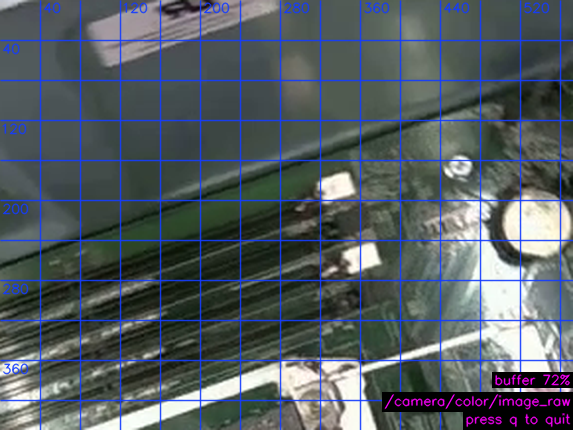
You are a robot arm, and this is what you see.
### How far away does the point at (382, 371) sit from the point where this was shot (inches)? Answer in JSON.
{"result_in": 8.9}

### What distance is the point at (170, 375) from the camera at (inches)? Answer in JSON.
{"result_in": 8.7}

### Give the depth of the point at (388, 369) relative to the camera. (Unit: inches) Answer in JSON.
{"result_in": 8.9}

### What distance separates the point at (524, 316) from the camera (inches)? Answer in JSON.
{"result_in": 9.2}

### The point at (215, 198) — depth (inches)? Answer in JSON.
{"result_in": 9.2}

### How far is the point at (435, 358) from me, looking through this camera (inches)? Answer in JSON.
{"result_in": 9.0}

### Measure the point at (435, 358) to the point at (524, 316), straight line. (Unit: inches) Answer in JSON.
{"result_in": 1.1}

